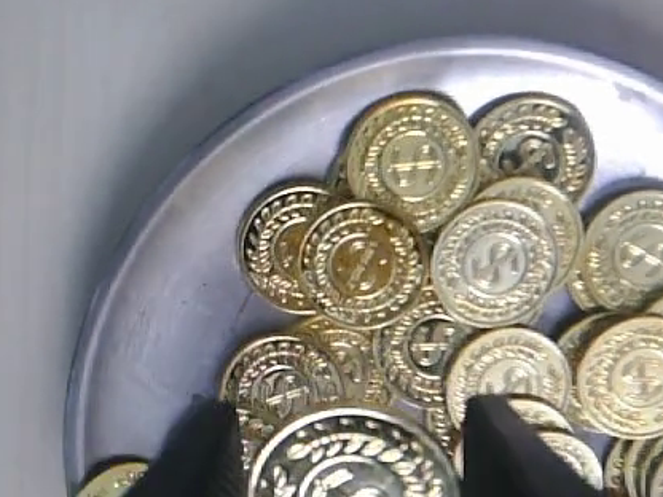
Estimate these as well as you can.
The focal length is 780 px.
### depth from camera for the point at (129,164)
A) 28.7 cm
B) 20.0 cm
B) 20.0 cm

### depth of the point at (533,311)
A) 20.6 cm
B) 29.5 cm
A) 20.6 cm

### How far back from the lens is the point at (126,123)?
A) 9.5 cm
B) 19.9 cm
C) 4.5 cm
B) 19.9 cm

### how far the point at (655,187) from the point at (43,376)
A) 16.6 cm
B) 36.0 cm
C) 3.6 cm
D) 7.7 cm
A) 16.6 cm

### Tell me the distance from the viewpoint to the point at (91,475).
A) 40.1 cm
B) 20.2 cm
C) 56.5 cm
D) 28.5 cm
B) 20.2 cm

